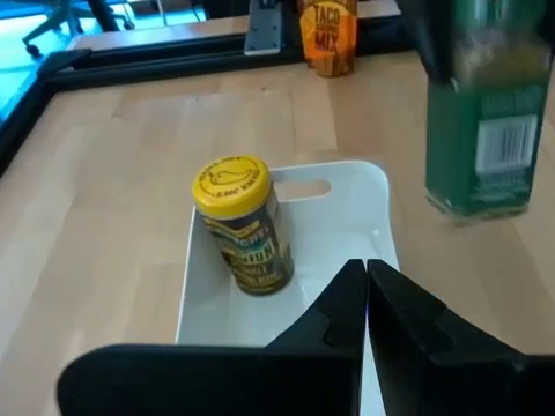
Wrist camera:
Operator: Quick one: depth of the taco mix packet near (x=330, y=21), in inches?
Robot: 17.6 inches
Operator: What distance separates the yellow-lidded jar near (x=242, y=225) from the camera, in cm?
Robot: 22.8 centimetres
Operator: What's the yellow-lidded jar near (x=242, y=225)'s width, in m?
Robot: 0.043 metres
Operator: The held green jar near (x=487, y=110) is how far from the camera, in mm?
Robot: 166 millimetres
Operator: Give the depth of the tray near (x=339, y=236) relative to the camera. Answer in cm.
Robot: 32.9 centimetres
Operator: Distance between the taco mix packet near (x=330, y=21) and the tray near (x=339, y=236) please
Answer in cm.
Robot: 27.7 centimetres
